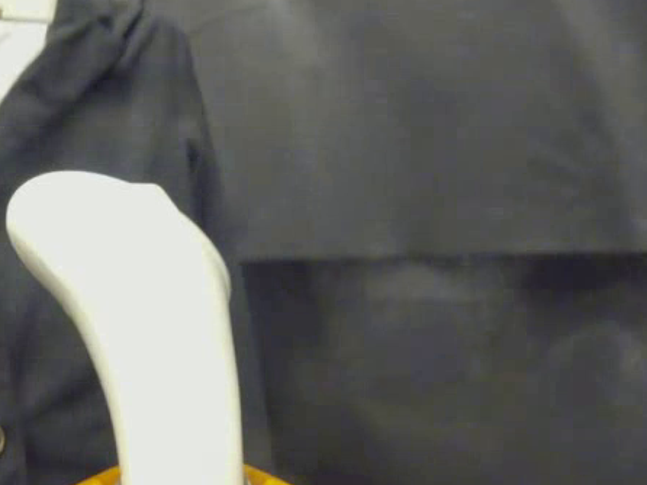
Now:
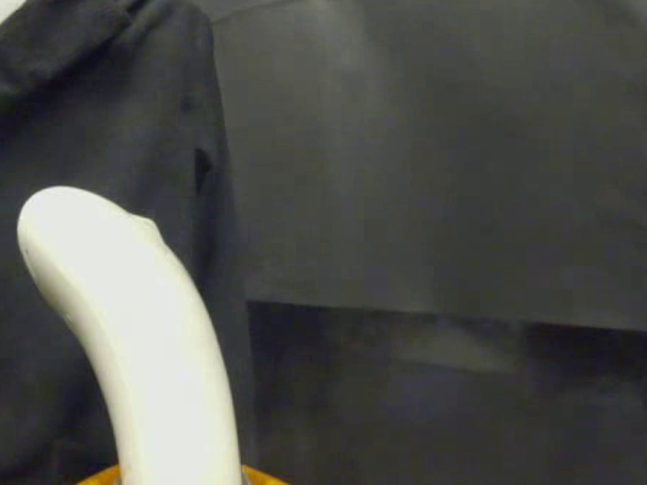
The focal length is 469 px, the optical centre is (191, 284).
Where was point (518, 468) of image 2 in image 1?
[491, 384]
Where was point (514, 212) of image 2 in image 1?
[450, 168]
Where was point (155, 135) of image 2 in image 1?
[156, 138]
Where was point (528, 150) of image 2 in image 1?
[458, 116]
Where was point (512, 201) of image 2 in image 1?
[448, 159]
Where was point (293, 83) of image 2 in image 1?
[264, 78]
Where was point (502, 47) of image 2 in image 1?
[432, 32]
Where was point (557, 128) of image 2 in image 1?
[481, 96]
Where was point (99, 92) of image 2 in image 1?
[110, 106]
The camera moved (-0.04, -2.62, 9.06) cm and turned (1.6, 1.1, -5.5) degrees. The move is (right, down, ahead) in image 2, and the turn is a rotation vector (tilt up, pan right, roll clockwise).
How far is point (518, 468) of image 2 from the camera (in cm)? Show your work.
In image 1: (491, 384)
Lens distortion: too large to triangulate
Depth ≈ 28.3 cm
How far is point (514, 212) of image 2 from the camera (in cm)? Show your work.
In image 1: (450, 168)
Lens distortion: too large to triangulate
Depth ≈ 27.9 cm
